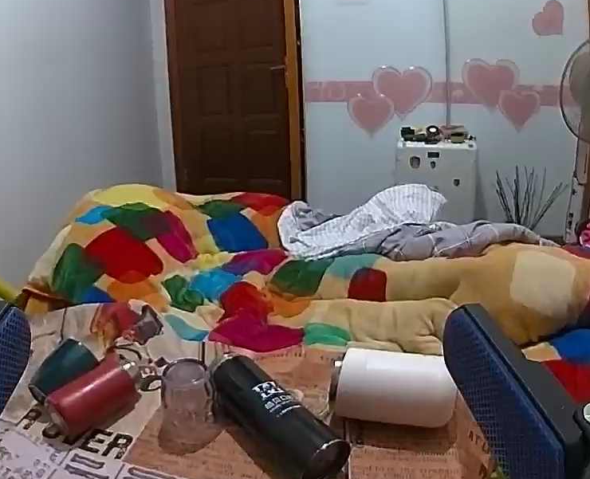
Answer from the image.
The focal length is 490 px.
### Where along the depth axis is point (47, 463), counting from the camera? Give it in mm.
479mm

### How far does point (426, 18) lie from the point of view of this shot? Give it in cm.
210.0cm

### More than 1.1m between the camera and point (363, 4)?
yes

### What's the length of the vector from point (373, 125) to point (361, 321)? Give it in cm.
159.2cm

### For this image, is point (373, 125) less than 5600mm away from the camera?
yes

